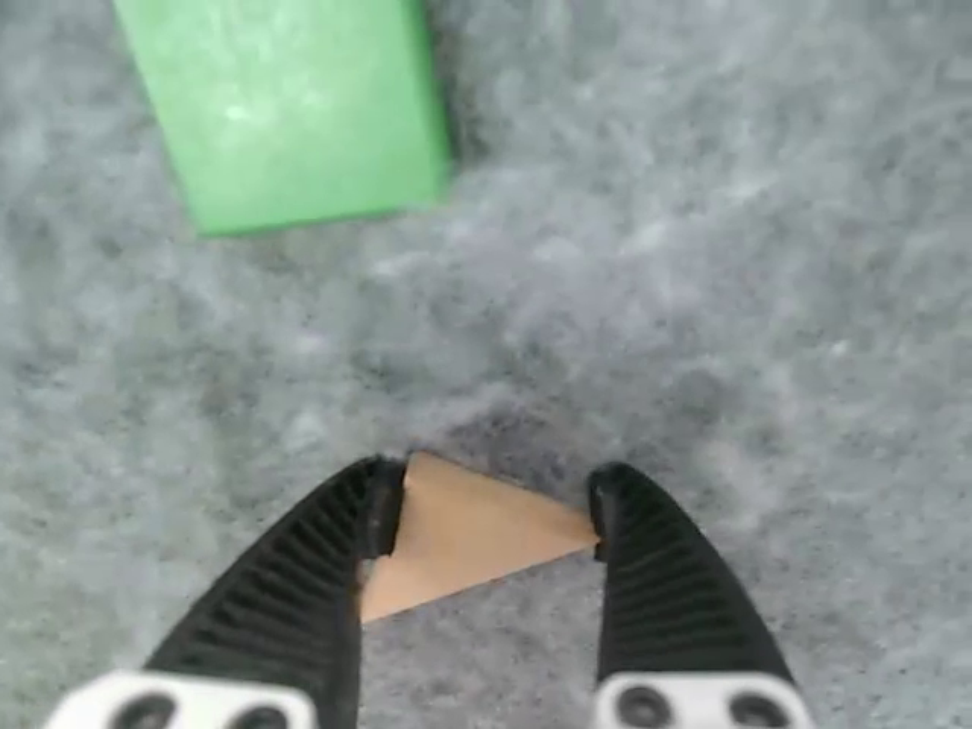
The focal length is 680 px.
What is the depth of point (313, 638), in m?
0.084
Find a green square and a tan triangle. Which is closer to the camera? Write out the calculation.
Green square: at (283, 104), depth ≈ 8.5 cm
Tan triangle: at (465, 535), depth ≈ 11.2 cm
Compare the depths: 8.5 < 11.2
Closer: green square
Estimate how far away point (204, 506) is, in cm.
12.0
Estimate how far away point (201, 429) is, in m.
0.114
